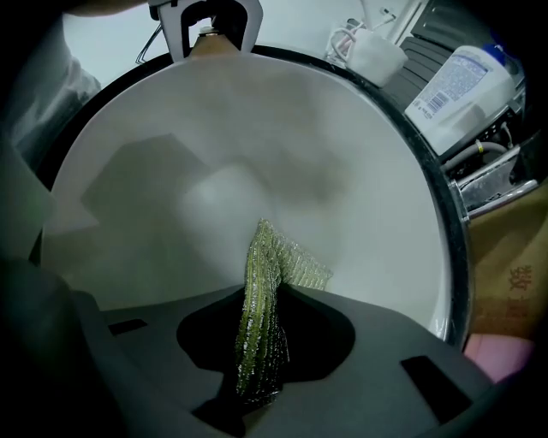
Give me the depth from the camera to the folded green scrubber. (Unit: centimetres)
10.3 centimetres

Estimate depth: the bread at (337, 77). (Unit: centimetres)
not visible

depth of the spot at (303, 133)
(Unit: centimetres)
12.9 centimetres

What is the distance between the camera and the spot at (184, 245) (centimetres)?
10.5 centimetres

